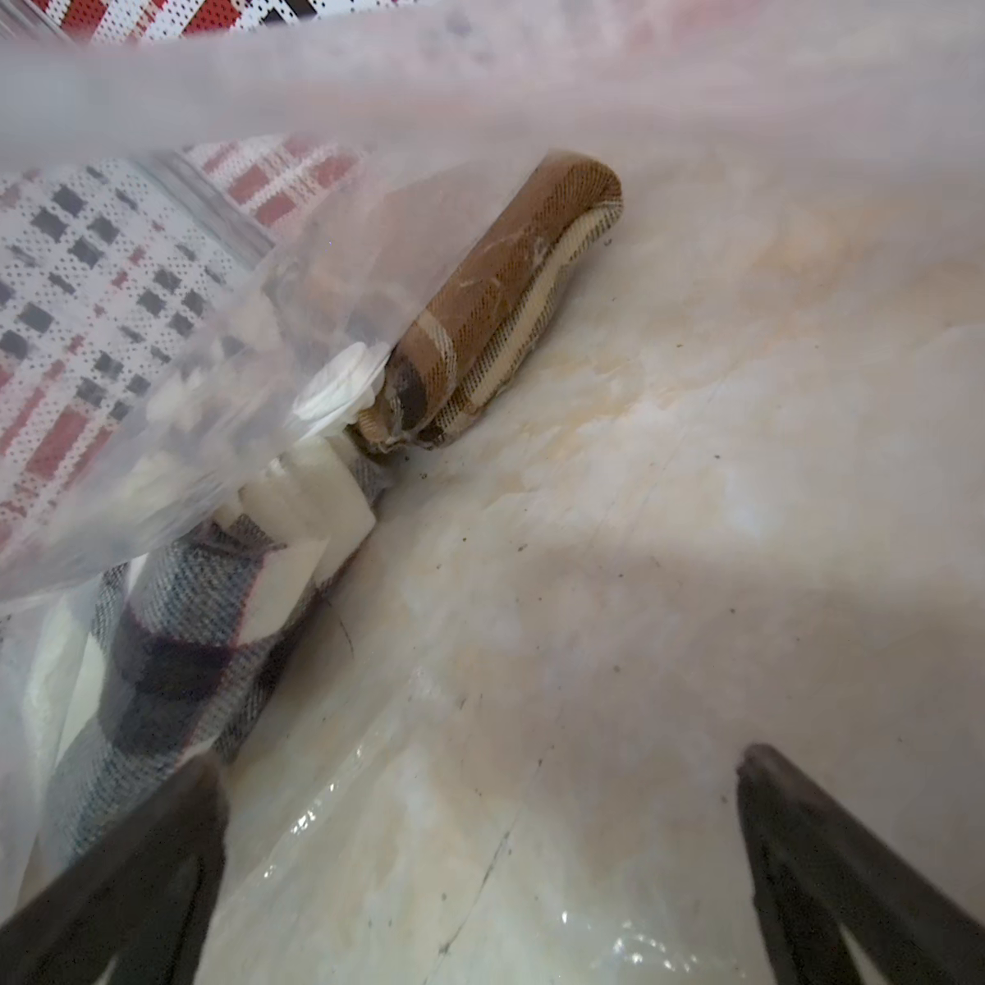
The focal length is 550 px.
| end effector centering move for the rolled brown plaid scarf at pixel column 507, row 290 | 1 cm right; 5 cm up |
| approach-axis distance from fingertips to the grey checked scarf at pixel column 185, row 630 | 10 cm |
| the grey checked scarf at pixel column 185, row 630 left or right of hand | Left |
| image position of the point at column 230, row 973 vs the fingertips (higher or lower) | Lower |
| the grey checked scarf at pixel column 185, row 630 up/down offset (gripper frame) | 5 cm down |
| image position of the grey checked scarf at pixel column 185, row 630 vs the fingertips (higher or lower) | Higher |
